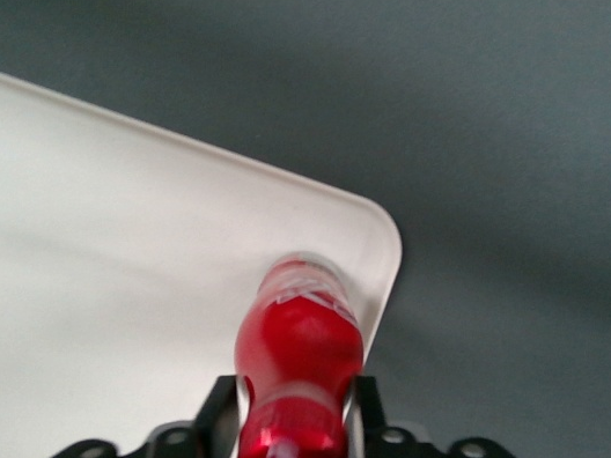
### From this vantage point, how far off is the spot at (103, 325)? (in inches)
Looks like 11.4 in.

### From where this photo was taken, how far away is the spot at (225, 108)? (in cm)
I'd say 28.9 cm.

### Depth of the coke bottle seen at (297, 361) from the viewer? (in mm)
142 mm from the camera.

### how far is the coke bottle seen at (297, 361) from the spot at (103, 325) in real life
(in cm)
It's about 19.6 cm.

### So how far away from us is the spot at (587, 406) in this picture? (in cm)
29.1 cm.

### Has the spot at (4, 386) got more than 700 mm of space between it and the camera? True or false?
False

